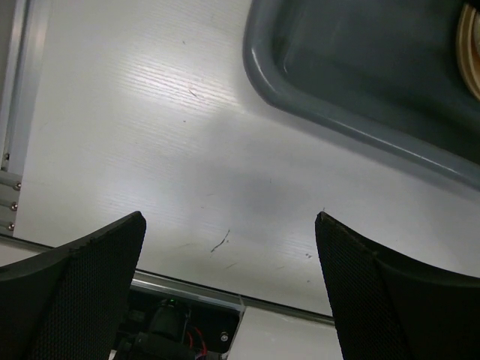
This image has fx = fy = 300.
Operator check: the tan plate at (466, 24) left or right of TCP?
Right.

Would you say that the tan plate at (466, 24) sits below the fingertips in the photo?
No.

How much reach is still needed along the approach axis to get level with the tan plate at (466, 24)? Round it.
Approximately 0.27 meters.

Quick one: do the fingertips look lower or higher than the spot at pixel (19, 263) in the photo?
Higher.

